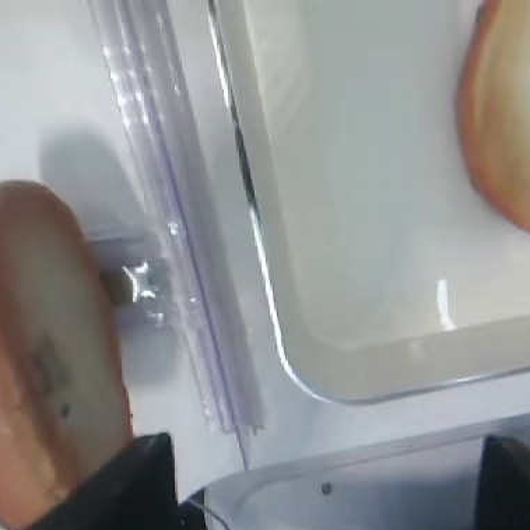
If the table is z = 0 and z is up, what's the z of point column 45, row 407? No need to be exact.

Around 9 cm

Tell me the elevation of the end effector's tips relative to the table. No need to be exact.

Around 13 cm

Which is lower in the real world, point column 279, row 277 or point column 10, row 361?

Point column 279, row 277

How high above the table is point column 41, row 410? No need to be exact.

Around 9 cm

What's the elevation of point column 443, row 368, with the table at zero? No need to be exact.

Around 2 cm

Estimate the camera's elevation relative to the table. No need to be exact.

Around 23 cm

